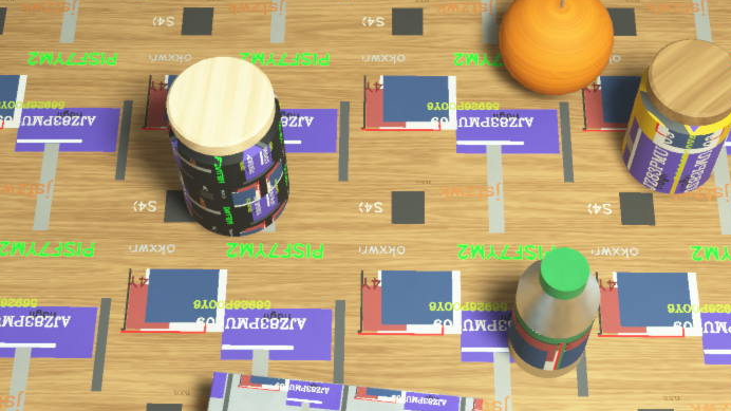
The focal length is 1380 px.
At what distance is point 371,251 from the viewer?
99.2cm

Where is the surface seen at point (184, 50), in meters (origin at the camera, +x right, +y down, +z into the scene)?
(-0.141, -0.121, 1.077)

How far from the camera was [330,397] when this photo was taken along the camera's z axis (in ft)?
2.947

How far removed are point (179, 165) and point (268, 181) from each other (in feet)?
0.204

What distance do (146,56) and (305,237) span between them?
0.668 ft

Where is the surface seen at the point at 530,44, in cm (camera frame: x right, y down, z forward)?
(11.9, -11.5, 99.7)

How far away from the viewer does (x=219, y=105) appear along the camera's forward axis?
2.955 ft

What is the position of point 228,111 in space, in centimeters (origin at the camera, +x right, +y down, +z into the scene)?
(-8.9, -6.1, 89.8)

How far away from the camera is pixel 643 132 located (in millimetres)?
962

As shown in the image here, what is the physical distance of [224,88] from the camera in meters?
0.907

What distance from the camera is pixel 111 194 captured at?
1.017 m

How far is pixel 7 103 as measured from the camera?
1056mm

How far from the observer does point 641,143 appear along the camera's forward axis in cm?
97.3

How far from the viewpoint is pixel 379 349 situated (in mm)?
957
